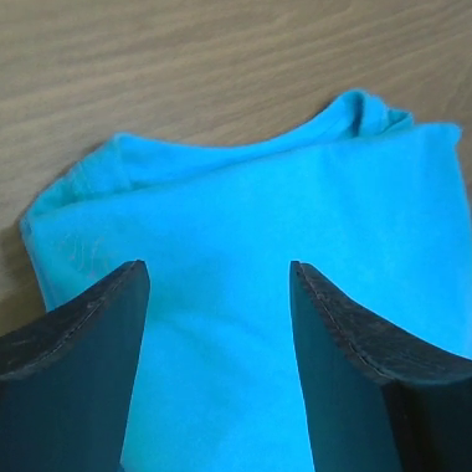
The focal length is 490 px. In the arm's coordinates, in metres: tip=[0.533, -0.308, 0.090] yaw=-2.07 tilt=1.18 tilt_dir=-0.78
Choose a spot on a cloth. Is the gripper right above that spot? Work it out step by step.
Cloth: pixel (355, 195)
Going straight down, the gripper lands at: (145, 282)
Gap right in the image ≈ 0.119 m
Gap up in the image ≈ 0.052 m
Image right, in the arm's axes = (cos(yaw), sin(yaw)) = (cos(-2.07), sin(-2.07)) = (-0.479, -0.878)
Image up, in the arm's axes = (-sin(yaw), cos(yaw)) = (0.878, -0.479)
Move = gap right · image right + gap up · image up = 0.119 · (-0.479, -0.878) + 0.052 · (0.878, -0.479) = (-0.011, -0.129) m
New position = tip + move = (0.533, -0.308) + (-0.011, -0.129) = (0.522, -0.437) m
Length of the move = √((-0.011)² + (-0.129)²) = 0.129 m
Lined up (within 0.02 m)? 0.129 ≥ 0.02, so no
